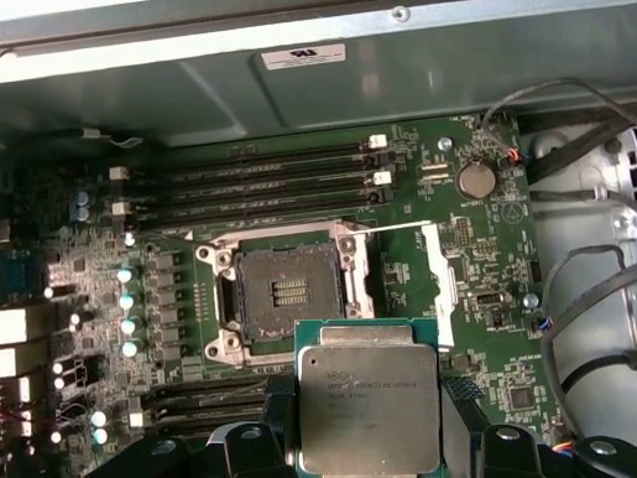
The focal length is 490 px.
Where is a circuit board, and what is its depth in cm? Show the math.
Position in the image: (114, 229)
Opposite edges: (58, 325), (537, 274)
Span in the image = √((537 − 58)² + (325 − 274)²) = 482 px
Actual span ≈ 27.5 cm
Depth = focal length × actual span ÷ span in the image = 490 × 27.5 ÷ 482 = 28.0 cm
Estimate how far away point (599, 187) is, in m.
0.29
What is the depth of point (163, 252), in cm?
28.2
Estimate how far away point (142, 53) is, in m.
0.14
